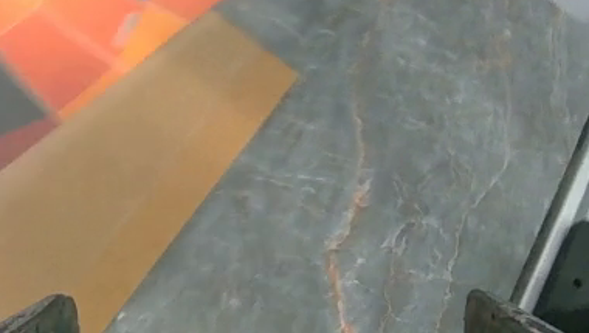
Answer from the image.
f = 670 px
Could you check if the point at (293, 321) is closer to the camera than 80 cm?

Yes.

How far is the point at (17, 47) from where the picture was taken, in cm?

About 38.8 cm.

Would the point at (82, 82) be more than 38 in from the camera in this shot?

No.

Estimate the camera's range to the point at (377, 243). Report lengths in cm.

Its depth is about 41.6 cm.

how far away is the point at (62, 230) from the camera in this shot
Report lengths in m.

0.354 m.

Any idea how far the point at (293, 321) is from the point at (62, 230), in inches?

It's about 5.4 in.

